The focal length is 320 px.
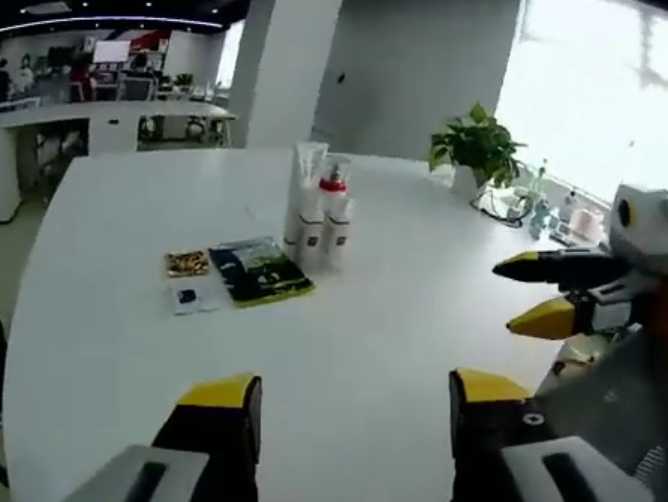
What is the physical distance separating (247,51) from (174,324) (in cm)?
296.0

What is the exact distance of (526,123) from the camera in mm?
2065

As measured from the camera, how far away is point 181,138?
4.148m

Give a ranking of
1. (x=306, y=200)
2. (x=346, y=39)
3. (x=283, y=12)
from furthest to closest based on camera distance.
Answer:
(x=346, y=39)
(x=283, y=12)
(x=306, y=200)

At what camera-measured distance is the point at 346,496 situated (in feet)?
0.638

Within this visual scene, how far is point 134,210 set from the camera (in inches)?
20.83

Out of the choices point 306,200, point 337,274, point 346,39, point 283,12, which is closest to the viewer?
point 306,200

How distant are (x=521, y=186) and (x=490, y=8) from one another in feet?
6.833

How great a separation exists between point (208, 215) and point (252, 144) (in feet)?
7.741

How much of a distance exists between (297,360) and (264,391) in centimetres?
5.6

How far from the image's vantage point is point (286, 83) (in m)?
2.583

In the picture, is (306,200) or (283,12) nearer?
(306,200)

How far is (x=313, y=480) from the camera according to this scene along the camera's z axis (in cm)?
20.4

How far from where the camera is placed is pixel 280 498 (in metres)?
0.185

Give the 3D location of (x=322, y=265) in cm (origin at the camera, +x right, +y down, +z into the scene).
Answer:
(-1.8, 2.4, 50.3)

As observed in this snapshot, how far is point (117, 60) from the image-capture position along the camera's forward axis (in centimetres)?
301.6

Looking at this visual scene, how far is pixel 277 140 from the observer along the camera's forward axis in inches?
111.92

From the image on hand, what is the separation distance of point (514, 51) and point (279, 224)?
8.707 ft

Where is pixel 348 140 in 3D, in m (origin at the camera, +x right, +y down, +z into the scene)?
(0.155, -1.256, 3.447)

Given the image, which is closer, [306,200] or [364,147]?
[306,200]

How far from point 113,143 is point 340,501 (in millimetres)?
2359

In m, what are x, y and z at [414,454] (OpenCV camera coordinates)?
(0.069, 0.185, 0.236)

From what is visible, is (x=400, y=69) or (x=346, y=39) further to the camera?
(x=346, y=39)
